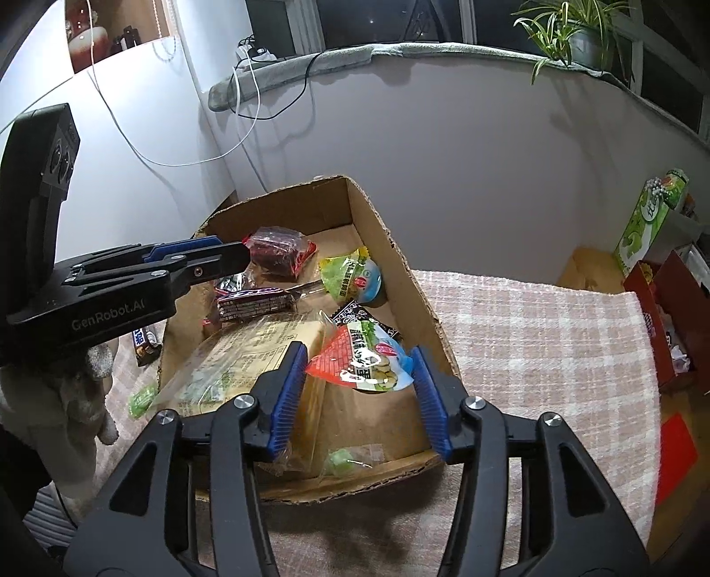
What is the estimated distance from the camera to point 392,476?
9.2cm

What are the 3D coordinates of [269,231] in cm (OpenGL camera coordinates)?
(-8.2, 4.6, -24.5)

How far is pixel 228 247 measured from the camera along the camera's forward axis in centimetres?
14.5

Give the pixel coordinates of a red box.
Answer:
(666,311)

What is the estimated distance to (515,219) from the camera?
546 millimetres

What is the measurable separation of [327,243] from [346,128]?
1.193ft

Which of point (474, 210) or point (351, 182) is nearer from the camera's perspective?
point (351, 182)

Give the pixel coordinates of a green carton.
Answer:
[648, 218]

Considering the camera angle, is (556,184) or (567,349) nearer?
(567,349)

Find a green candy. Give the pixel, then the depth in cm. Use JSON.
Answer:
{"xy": [142, 400], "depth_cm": 18.5}

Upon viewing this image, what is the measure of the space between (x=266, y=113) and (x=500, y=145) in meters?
0.511

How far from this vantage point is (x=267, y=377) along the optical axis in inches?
3.61

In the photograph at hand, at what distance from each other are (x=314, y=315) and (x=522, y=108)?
1.687ft

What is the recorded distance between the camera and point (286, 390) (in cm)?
8.6

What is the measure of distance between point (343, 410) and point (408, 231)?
1.837 ft

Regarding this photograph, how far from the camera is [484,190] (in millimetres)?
523

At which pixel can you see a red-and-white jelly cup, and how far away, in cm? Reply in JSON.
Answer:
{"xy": [362, 362], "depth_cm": 11.4}

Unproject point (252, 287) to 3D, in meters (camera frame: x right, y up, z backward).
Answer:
(-0.092, -0.006, -0.229)

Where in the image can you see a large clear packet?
(249,360)

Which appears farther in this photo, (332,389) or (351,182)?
(351,182)

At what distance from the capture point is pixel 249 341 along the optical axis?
15.6 centimetres

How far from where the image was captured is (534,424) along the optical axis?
0.067m
